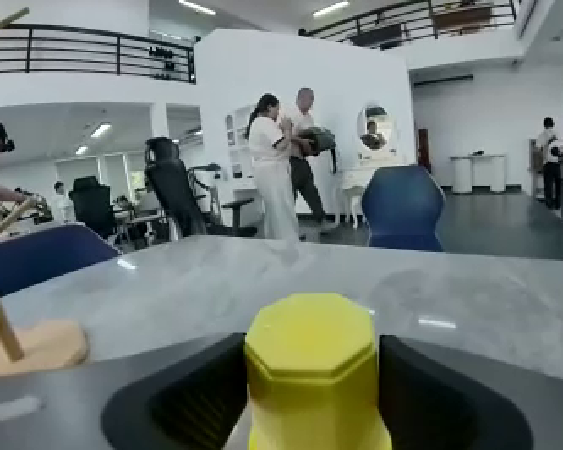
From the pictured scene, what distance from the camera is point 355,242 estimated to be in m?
2.65

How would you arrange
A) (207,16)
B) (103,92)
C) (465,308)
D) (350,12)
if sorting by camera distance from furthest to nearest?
(350,12) > (207,16) > (103,92) > (465,308)

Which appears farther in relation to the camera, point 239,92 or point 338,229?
point 239,92

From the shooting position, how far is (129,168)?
674.4 centimetres

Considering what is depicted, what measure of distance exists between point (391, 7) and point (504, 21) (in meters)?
2.04

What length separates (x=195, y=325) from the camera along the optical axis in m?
0.26

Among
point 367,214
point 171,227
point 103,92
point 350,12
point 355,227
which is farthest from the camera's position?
point 350,12

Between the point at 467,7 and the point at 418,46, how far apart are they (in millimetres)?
1290

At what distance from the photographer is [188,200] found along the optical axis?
157.4 centimetres

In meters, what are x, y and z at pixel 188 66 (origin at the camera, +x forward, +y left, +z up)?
(4.935, 2.092, 3.375)

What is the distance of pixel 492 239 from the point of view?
6.910 ft

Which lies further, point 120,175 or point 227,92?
point 120,175

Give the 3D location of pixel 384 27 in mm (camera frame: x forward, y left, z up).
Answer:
(3766, -1823, 3669)

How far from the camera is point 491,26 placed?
2.66 metres

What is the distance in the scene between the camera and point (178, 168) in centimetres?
147.3

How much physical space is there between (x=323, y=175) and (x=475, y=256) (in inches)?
131.60

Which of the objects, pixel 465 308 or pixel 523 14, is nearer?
pixel 465 308

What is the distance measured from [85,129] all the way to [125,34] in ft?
6.92

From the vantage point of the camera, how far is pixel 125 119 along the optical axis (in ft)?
15.22

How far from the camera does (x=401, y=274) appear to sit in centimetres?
29.2

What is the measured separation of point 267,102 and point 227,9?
526.9cm

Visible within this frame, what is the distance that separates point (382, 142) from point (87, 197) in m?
3.85

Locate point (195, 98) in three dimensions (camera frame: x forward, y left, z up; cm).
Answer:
(484.2, 180.3, 253.0)
